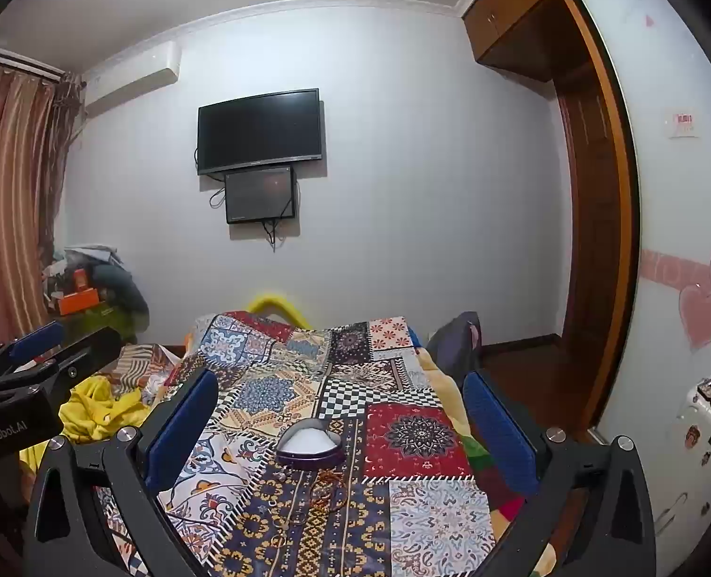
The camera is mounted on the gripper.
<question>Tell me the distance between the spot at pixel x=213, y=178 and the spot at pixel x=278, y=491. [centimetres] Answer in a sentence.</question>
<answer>As the crow flies, the spot at pixel x=213, y=178 to the spot at pixel x=278, y=491 is 162.6 cm.</answer>
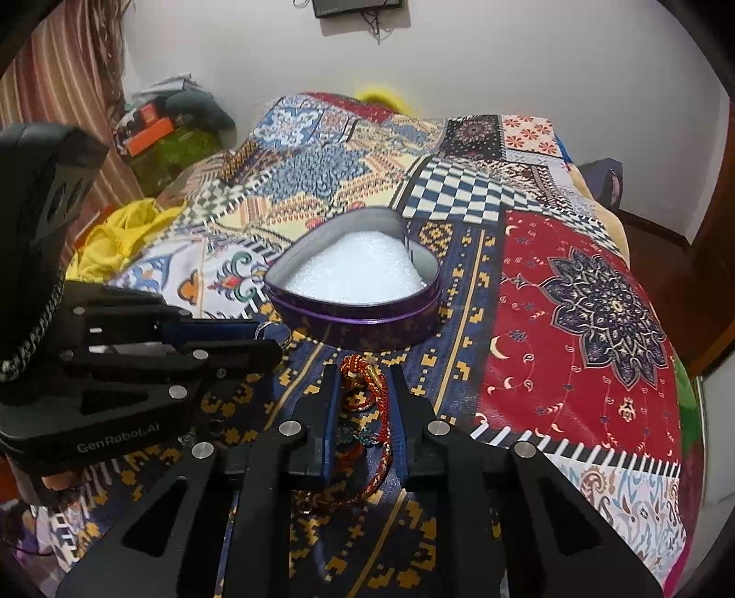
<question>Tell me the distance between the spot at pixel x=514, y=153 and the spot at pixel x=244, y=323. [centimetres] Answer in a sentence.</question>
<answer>As the crow flies, the spot at pixel x=514, y=153 to the spot at pixel x=244, y=323 is 56.2 cm.</answer>
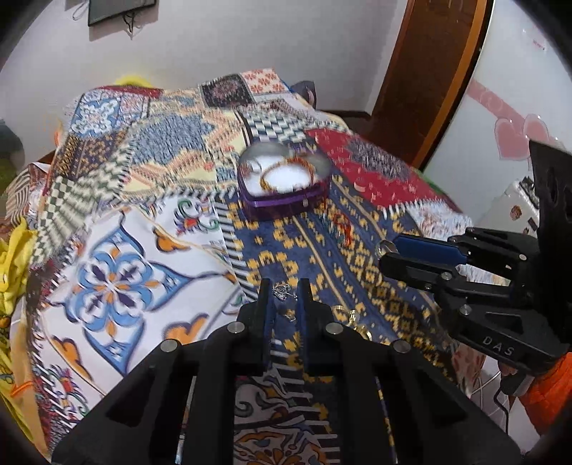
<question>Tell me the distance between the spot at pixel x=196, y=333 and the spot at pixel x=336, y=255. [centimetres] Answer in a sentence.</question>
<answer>As the crow flies, the spot at pixel x=196, y=333 to the spot at pixel x=336, y=255 is 12.8 cm.</answer>
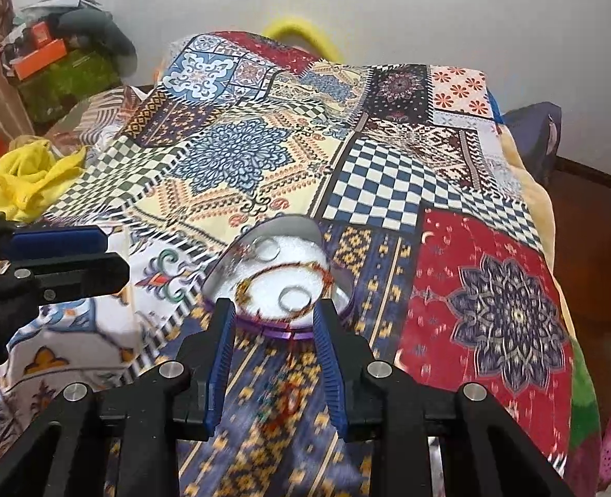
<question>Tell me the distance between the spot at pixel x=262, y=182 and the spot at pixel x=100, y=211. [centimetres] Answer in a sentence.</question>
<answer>As the crow flies, the spot at pixel x=262, y=182 to the spot at pixel x=100, y=211 is 16.6 cm.</answer>
